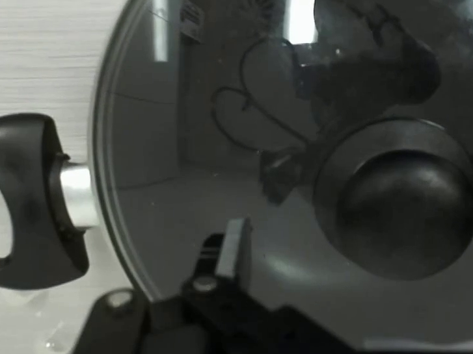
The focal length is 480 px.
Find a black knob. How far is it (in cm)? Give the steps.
Pixel: (397, 184)
Opposite edges: (342, 141), (458, 257)
Size in the image = √((458 - 342)² + (257 - 141)²) = 164 px
Real size ≈ 5.3 cm
Depth = focal length × real size / size in the image = 480 × 5.3 / 164 = 15.5 cm
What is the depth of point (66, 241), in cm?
22.8
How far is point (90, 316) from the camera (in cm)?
10.5
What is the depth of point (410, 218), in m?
0.150
